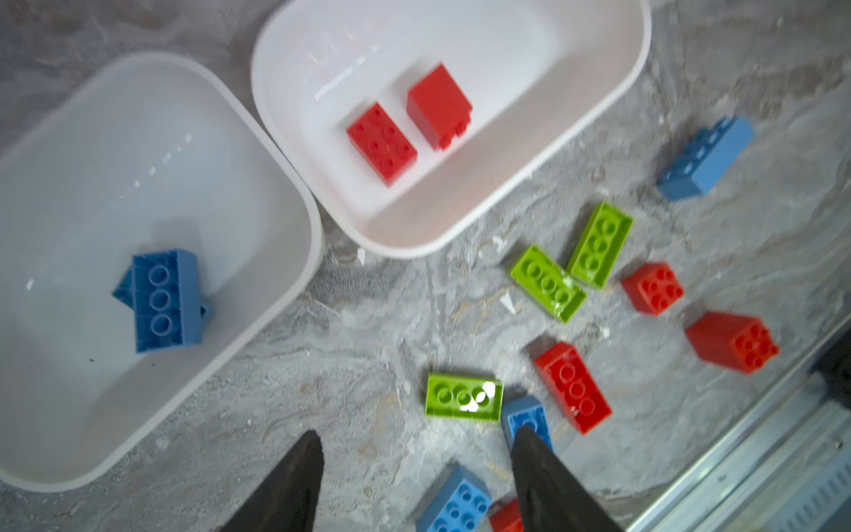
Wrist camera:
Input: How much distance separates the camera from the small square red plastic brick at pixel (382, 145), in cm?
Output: Approximately 22.3 centimeters.
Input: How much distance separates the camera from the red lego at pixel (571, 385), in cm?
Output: Approximately 24.4 centimeters.
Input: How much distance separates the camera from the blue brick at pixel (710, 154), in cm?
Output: Approximately 23.5 centimeters.
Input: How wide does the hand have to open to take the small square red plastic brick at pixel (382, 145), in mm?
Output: I'd put it at 31 millimeters.
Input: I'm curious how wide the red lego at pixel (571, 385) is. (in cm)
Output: Something like 3.4 centimeters.
